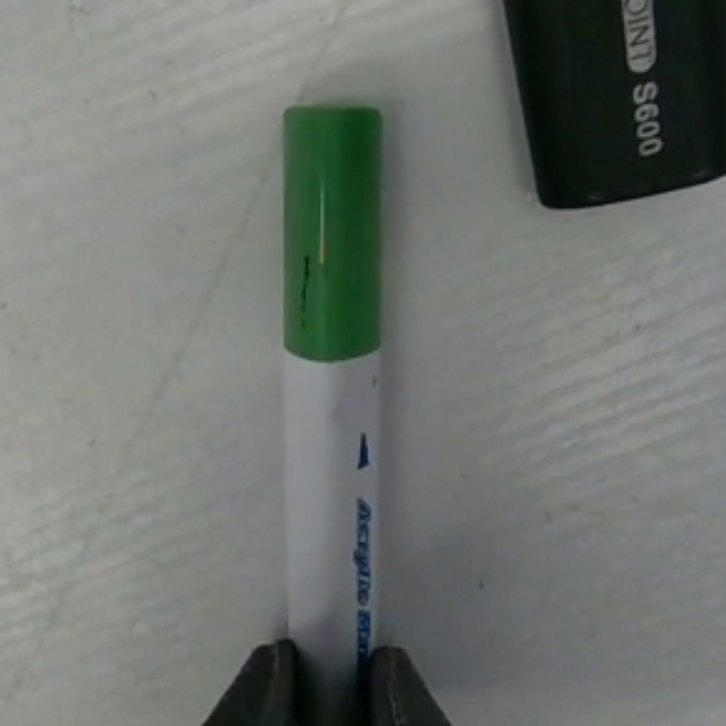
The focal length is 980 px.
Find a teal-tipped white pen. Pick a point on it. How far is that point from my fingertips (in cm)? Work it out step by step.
Where the fingertips would meet: at (331, 625), depth ≈ 14.9 cm
Teal-tipped white pen: at (329, 142), depth ≈ 11.5 cm
Forward = object depth − fingertip depth = 11.5 − 14.9 = -3.4 cm
Right of the fingertips ≈ 0.0 cm
Down from the fingertips ≈ -6.1 cm
Straight-line distance = √(forward² + right² + down²) = √((-3.4)² + 0.0² + (-6.1)²) = 7.0 cm
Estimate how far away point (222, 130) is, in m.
0.12
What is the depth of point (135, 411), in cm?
14.0
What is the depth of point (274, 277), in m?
0.13
